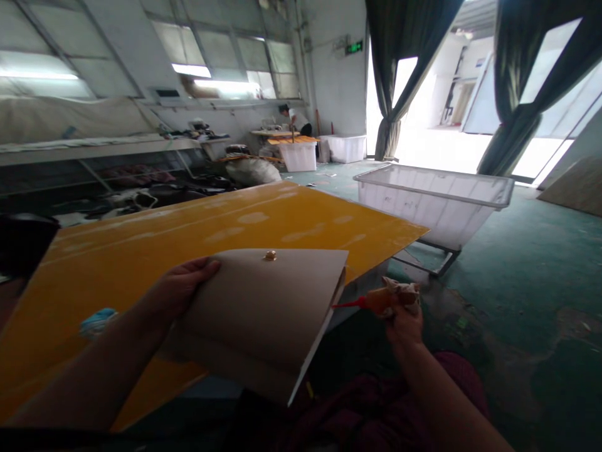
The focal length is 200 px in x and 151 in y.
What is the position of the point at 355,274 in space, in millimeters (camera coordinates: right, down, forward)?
(141, 164, 491)

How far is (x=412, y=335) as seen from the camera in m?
0.300

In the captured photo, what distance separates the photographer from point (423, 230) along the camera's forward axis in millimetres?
637

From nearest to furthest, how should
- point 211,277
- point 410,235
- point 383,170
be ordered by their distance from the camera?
point 211,277 → point 410,235 → point 383,170

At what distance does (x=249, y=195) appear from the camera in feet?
3.628

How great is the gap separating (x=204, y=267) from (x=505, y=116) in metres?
3.949

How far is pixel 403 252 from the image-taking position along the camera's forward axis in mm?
1423

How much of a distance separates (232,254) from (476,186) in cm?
136.8

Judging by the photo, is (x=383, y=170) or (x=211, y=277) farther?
(x=383, y=170)

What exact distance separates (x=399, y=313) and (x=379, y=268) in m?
0.568

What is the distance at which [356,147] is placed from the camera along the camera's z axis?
4488 mm

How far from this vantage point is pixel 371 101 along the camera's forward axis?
406.5 centimetres

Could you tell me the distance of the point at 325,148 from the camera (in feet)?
14.700

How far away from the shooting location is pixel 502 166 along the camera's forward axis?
8.293 ft

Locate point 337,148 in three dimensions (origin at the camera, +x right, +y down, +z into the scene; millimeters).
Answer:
(850, -2297, 4402)

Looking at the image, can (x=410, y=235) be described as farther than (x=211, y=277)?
Yes

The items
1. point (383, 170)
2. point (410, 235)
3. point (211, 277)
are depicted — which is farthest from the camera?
point (383, 170)

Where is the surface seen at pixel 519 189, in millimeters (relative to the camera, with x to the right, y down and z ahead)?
(3463, -791, 2591)

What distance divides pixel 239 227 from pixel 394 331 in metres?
0.672

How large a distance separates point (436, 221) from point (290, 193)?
77.0 cm

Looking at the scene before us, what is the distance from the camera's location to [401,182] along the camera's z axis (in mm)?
1299

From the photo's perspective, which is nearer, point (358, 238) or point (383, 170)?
point (358, 238)

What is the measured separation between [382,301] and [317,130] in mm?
6554
